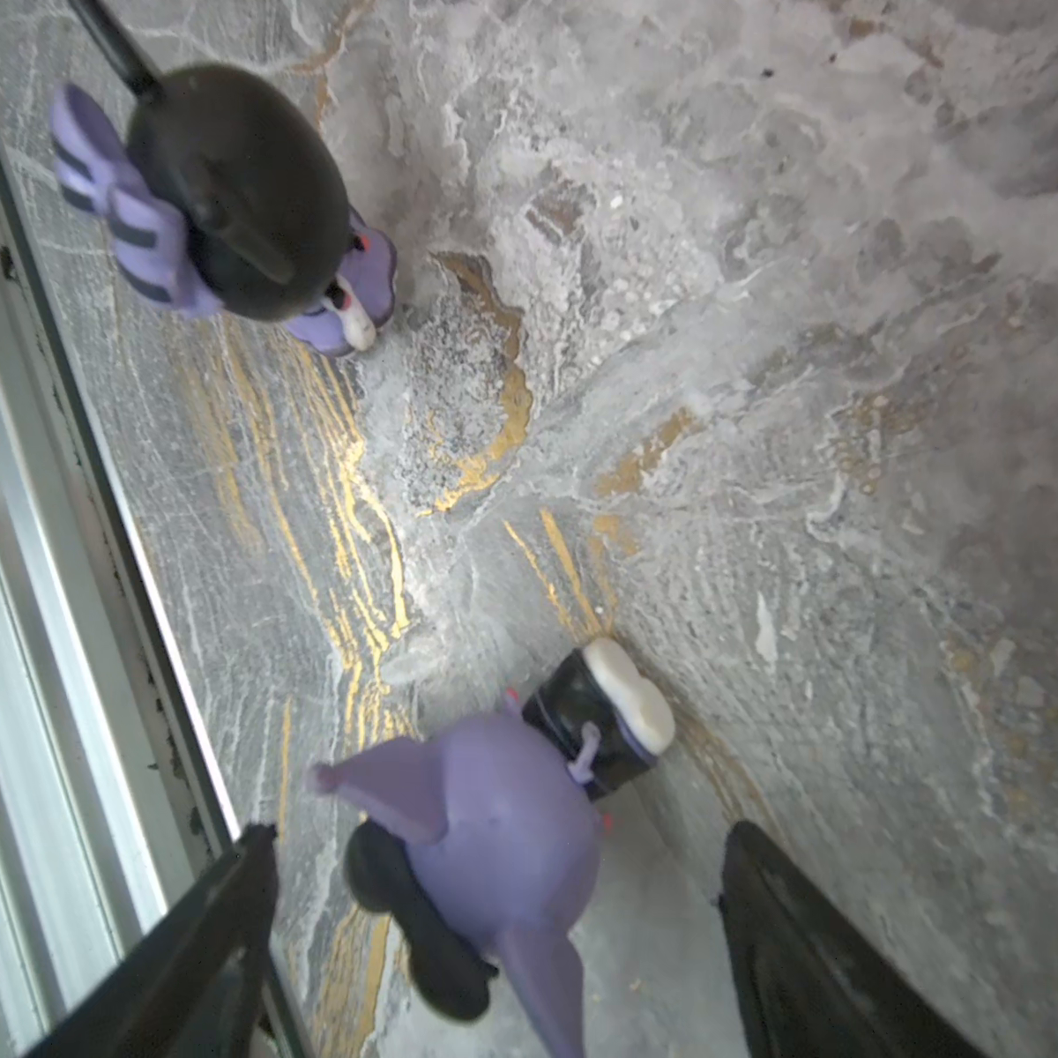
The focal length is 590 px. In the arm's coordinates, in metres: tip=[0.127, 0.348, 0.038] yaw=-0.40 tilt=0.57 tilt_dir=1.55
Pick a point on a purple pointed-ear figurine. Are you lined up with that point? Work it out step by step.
Purple pointed-ear figurine: pixel (473, 853)
Spot straight below the gripper: (510, 859)
Gap right in the picture ≈ -0.003 m
Gap up in the picture ≈ 0.005 m
Picture right, in the arm's axes = (cos(yaw), sin(yaw)) = (cos(-0.40), sin(-0.40)) = (0.921, -0.389)
Picture up, in the arm's axes = (-sin(yaw), cos(yaw)) = (0.389, 0.921)
Move = gap right * picture right + gap up * picture up = -0.003 * (0.921, -0.389) + 0.005 * (0.389, 0.921) = (-0.001, 0.006) m
Goal = tip + move = (0.127, 0.348) + (-0.001, 0.006) = (0.126, 0.354) m
Distance to move = sqrt((-0.001)^2 + 0.006^2) = 0.006 m
Lined up (within 0.02 m)? 0.006 < 0.02, so yes
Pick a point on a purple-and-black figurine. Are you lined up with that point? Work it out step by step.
Purple-and-black figurine: pixel (219, 192)
Spot straight below the gripper: (510, 859)
Gap right in the picture ≈ -0.036 m
Gap up in the picture ≈ 0.092 m
Picture right, in the arm's axes = (cos(yaw), sin(yaw)) = (cos(-0.40), sin(-0.40)) = (0.921, -0.389)
Picture up, in the arm's axes = (-sin(yaw), cos(yaw)) = (0.389, 0.921)
Move = gap right * picture right + gap up * picture up = -0.036 * (0.921, -0.389) + 0.092 * (0.389, 0.921) = (0.003, 0.099) m
Goal = tip + move = (0.127, 0.348) + (0.003, 0.099) = (0.130, 0.447) m
Distance to move = sqrt(0.003^2 + 0.099^2) = 0.099 m
Lined up (within 0.02 m)? 0.099 >= 0.02, so no
